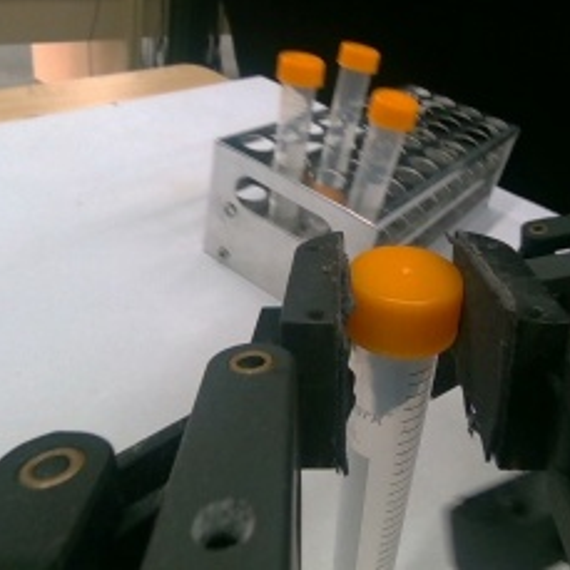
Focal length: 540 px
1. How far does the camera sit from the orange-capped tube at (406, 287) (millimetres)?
100
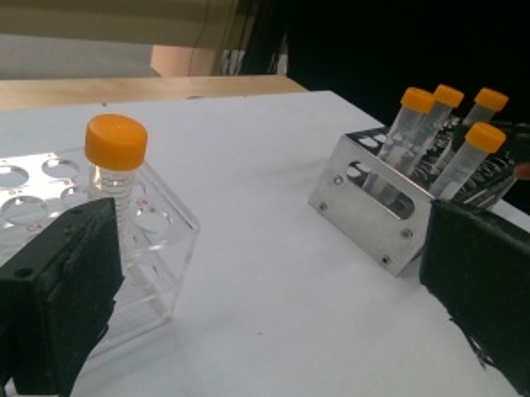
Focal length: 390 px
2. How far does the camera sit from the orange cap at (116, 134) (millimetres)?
131
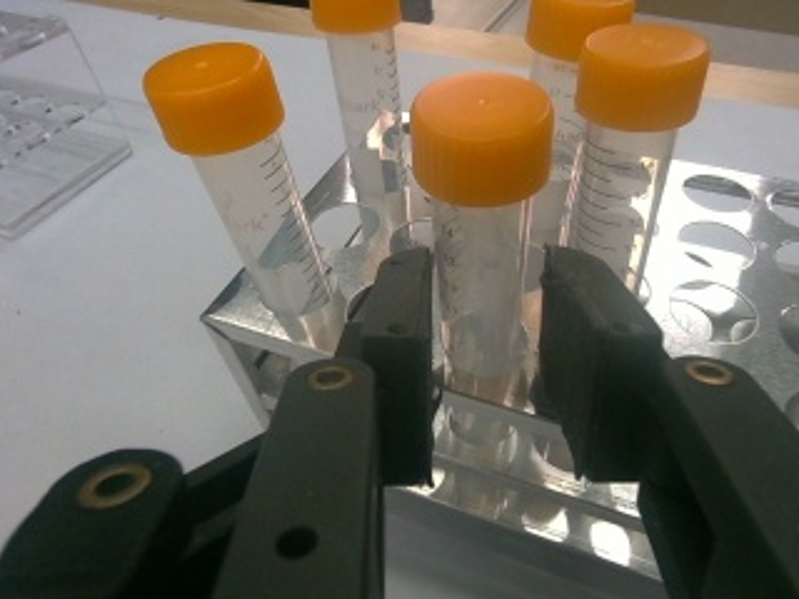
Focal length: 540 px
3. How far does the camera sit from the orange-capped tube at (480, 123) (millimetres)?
67
